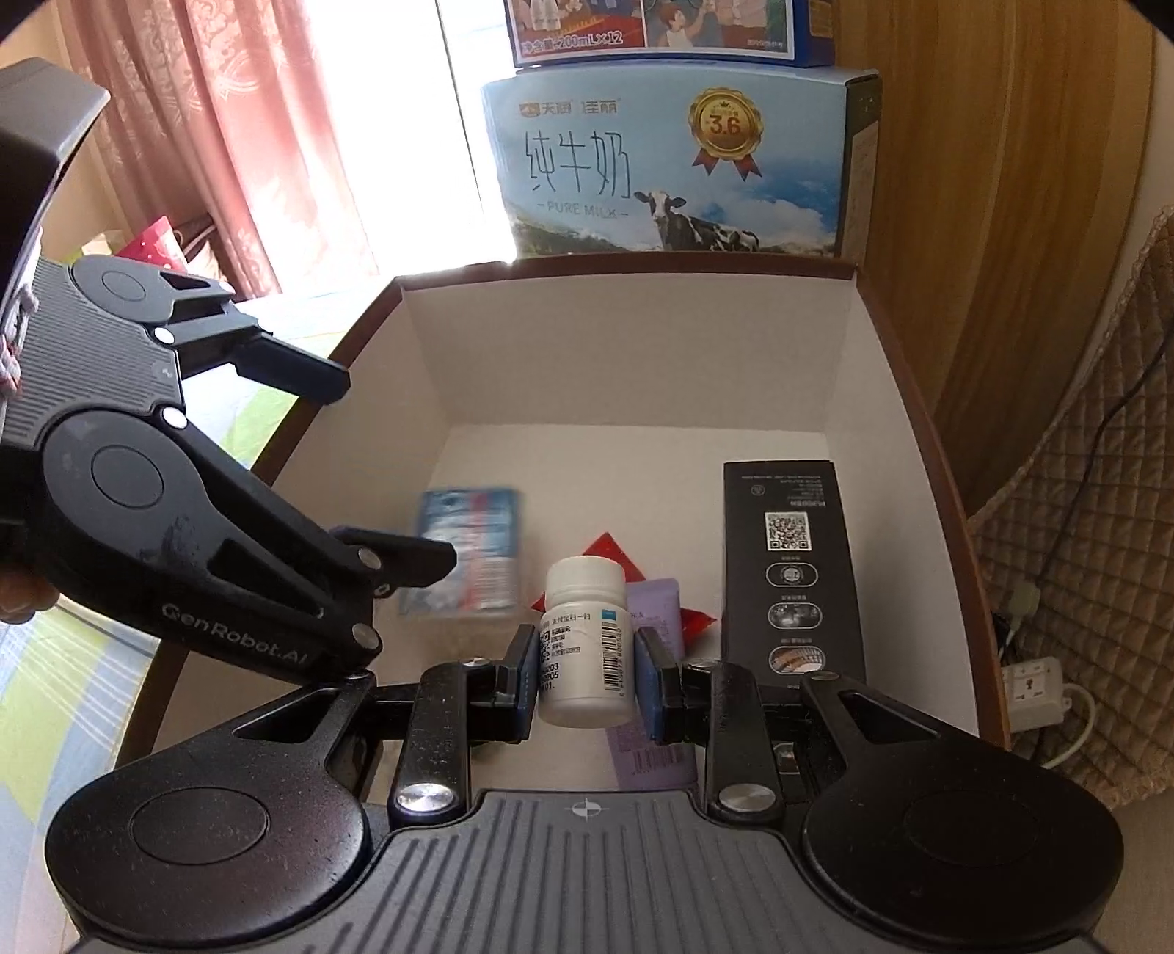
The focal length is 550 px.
will need to grip the white pill bottle, how wide is it
In inches, please. Use a full sentence. The estimated width of the white pill bottle is 0.9 inches.
Where in the image do you see the black carton, and how far from the camera (in inches)? (793, 566), 6.7 inches
Find a power strip and give the pixel. (1039, 690)
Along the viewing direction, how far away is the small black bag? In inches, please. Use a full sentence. I can't answer that: there isn't a small black bag in the photo.
Where in the image can you see a blue milk carton? (676, 166)
